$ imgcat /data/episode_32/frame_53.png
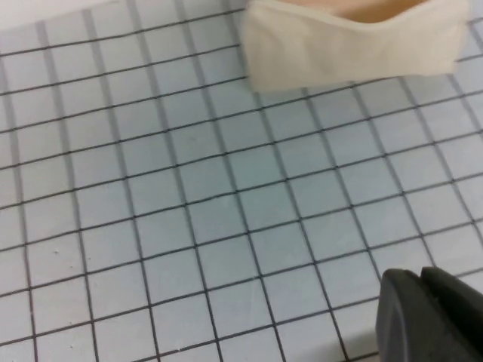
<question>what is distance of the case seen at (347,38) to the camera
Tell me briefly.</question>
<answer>I'd estimate 38.9cm.</answer>
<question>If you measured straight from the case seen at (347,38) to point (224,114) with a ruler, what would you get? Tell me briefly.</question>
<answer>Estimated: 14.3cm.</answer>
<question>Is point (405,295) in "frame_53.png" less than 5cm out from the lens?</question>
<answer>Nope</answer>
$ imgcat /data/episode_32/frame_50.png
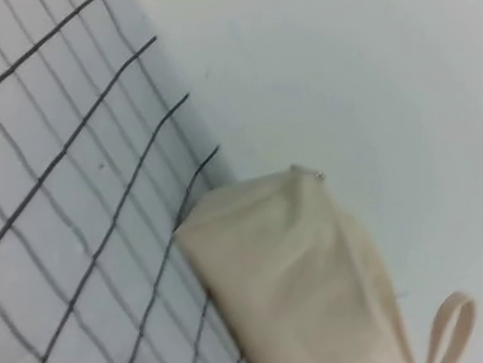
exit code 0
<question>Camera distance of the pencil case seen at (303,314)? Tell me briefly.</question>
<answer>49.6cm.</answer>
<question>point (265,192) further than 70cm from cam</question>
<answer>Nope</answer>
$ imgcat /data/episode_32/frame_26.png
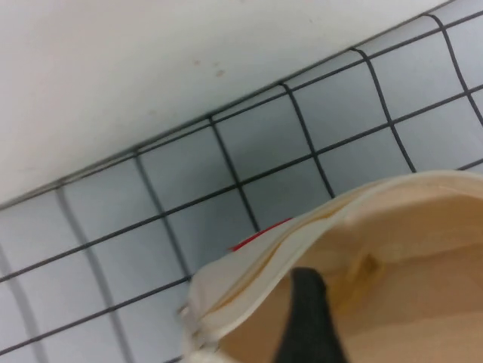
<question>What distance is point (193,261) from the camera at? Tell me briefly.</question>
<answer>Estimated at 29.4cm.</answer>
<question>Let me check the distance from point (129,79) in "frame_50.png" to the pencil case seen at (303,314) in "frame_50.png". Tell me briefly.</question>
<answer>About 20.9cm apart.</answer>
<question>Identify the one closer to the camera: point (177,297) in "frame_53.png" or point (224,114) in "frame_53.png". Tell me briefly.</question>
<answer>Closer: point (177,297) in "frame_53.png"</answer>
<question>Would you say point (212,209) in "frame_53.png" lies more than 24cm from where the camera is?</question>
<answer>Yep</answer>
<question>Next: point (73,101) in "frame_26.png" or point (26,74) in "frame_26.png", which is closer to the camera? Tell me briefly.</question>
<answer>Point (26,74) in "frame_26.png" is in front.</answer>
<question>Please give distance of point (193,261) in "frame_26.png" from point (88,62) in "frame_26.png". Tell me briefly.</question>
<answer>Best guess: 13.7cm.</answer>
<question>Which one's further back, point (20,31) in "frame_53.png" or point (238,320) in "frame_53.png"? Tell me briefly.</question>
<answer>I'd go with point (20,31) in "frame_53.png".</answer>
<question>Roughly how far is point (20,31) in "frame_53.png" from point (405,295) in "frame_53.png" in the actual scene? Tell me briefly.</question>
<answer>Around 53.3cm.</answer>
